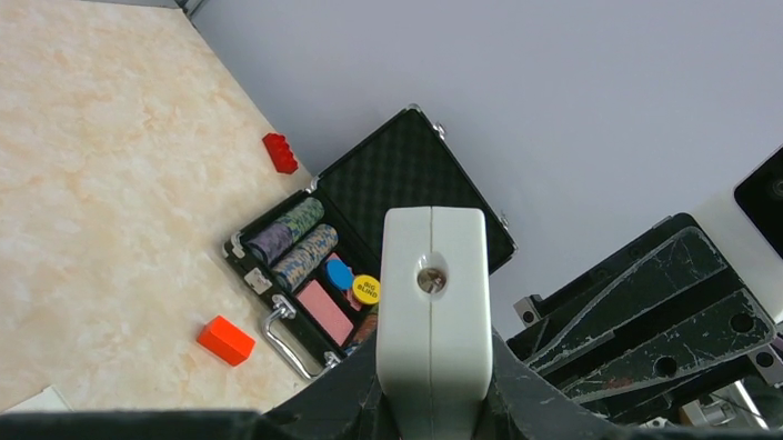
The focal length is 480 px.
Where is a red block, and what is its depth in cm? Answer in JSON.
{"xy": [275, 141], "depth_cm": 76.6}
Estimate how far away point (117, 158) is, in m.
0.53
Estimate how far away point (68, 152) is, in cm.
48.4
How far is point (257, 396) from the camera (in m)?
0.53
